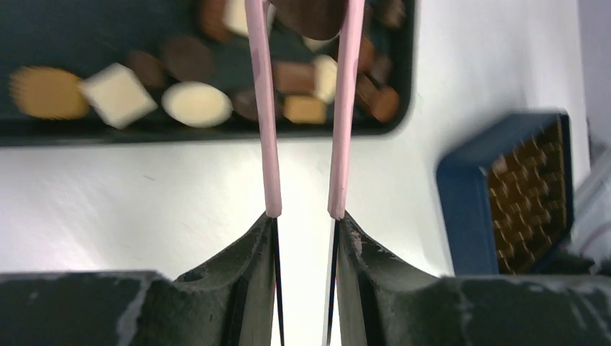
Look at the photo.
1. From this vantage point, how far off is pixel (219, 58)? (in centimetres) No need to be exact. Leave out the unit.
22
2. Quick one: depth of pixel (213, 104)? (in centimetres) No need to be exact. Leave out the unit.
21
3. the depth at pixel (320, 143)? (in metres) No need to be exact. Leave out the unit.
0.28
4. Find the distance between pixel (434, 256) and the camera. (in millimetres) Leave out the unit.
380
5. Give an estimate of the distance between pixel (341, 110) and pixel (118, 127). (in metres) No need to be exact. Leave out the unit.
0.15
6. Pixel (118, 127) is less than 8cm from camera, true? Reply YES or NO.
NO
